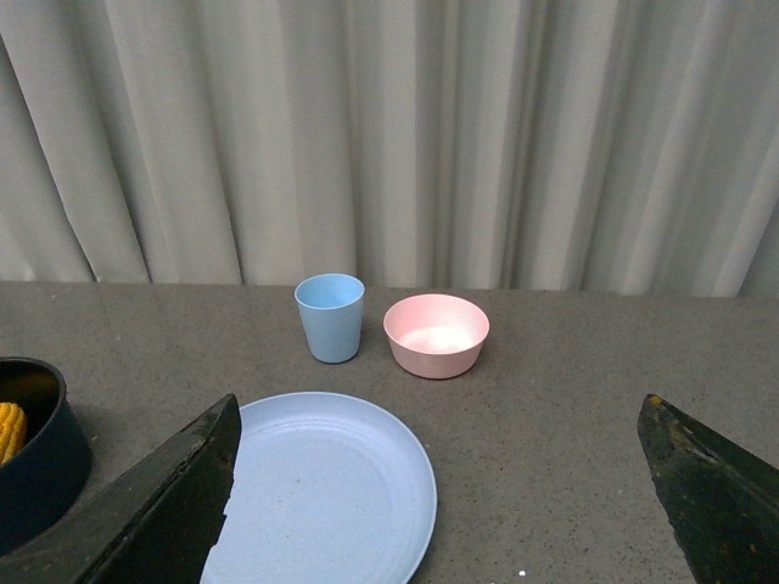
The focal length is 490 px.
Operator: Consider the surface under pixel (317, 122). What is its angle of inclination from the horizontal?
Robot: 89 degrees
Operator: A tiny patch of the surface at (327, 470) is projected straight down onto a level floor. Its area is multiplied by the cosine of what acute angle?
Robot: 2 degrees
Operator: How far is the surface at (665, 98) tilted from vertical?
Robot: 0 degrees
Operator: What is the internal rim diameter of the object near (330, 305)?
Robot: 7.3 cm
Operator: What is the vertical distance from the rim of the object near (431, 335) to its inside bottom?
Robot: 4.3 cm
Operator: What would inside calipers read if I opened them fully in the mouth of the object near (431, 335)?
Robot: 11.7 cm
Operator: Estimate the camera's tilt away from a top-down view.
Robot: 61 degrees
